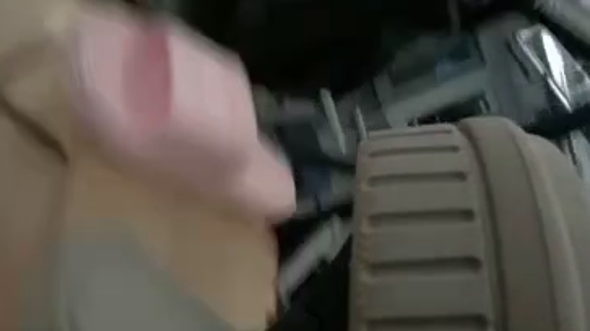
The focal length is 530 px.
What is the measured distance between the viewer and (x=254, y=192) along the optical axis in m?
0.43

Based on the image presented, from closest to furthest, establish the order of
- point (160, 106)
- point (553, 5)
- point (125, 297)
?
point (125, 297) < point (160, 106) < point (553, 5)

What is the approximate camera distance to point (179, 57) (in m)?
0.35

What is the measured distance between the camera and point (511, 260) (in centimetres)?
6.3

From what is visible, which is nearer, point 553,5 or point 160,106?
point 160,106

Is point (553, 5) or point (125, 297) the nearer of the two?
point (125, 297)

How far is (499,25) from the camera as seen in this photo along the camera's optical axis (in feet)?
1.69

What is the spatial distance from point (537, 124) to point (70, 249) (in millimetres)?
730

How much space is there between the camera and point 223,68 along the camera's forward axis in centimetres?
38.8

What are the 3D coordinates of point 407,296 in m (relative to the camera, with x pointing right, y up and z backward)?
(0.014, -0.016, -0.063)

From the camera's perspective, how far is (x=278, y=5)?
0.64 meters

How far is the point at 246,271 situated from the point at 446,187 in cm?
36.0

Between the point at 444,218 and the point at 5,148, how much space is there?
470mm

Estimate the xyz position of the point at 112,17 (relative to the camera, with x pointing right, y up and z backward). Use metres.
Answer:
(-0.111, 0.092, -0.343)

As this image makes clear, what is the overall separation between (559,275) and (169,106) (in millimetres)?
292

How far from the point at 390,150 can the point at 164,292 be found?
0.702 ft

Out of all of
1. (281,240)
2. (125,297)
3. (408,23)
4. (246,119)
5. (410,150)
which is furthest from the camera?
(281,240)

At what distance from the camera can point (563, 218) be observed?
0.07 meters

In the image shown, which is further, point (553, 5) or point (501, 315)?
point (553, 5)

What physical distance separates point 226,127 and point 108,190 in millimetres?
84

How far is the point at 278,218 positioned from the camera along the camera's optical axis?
18.55 inches

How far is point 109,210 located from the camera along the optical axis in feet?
1.02

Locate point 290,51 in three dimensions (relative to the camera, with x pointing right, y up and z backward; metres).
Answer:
(-0.004, 0.137, -0.639)
